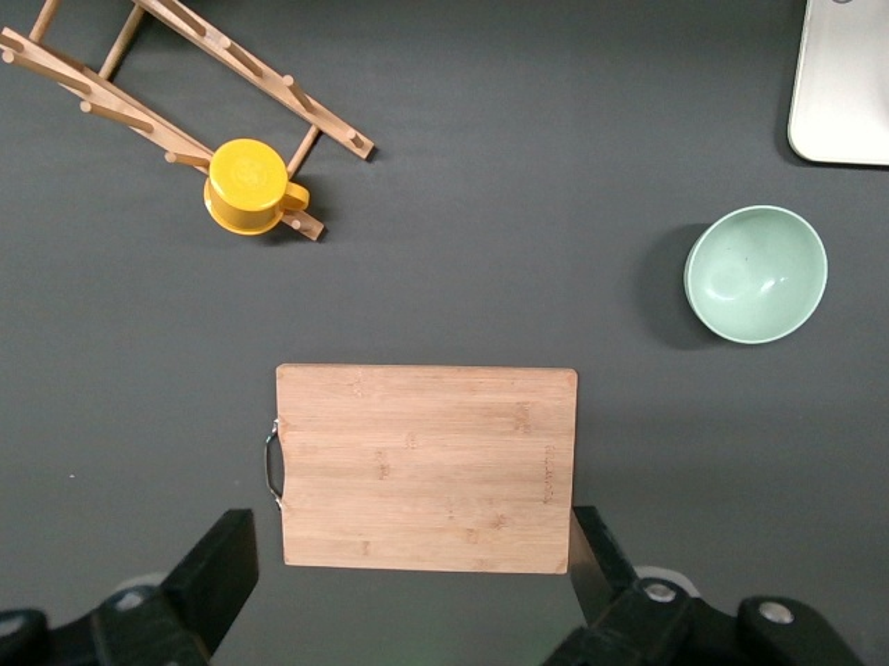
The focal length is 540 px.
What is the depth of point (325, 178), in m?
0.577
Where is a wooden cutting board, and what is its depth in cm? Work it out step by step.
Pixel: (427, 468)
Opposite edges: (285, 464), (572, 471)
Span in the image = √((572 - 285)² + (471 - 464)²) = 287 px
True span ≈ 32.2 cm
Distance = focal length × true span / span in the image = 540 × 32.2 / 287 = 60.6 cm
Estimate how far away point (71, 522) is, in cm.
64.1
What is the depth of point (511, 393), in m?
0.587
